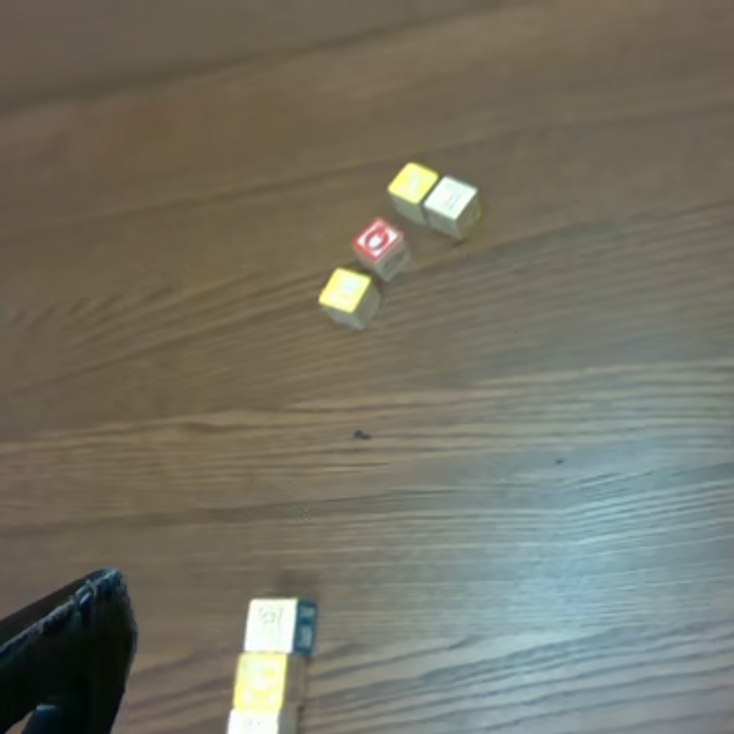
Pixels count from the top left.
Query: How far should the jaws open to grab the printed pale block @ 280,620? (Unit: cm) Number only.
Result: 2.8
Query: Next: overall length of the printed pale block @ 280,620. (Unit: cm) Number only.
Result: 4.0
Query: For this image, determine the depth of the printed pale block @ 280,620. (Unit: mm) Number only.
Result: 391
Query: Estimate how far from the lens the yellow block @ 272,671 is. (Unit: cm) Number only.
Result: 38.1
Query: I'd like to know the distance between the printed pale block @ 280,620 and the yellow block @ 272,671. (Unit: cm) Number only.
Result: 2.8
